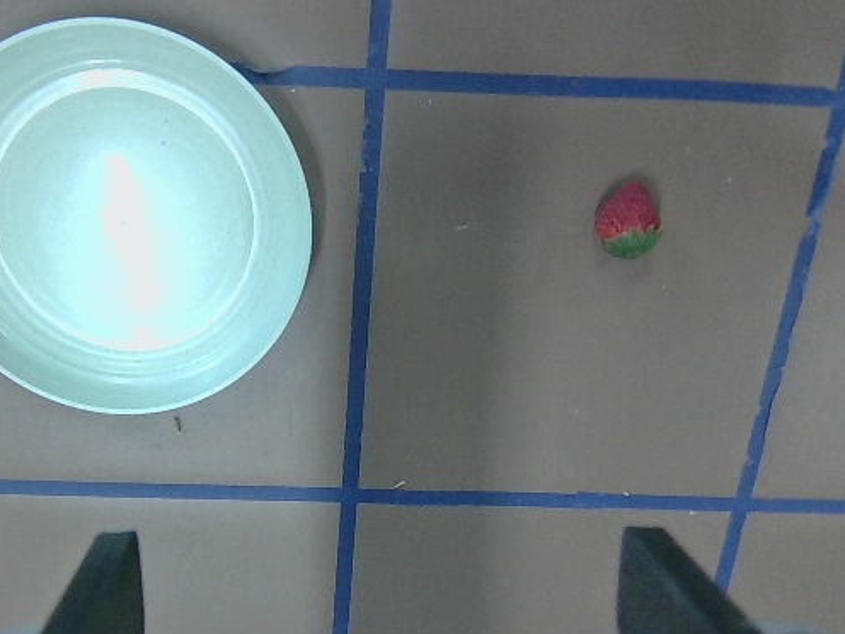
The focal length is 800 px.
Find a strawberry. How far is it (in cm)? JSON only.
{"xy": [627, 219], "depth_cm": 39.7}
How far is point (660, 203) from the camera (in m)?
0.420
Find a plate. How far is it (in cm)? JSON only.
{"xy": [113, 217], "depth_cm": 41.1}
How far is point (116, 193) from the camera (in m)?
0.407
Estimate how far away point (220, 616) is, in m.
0.506
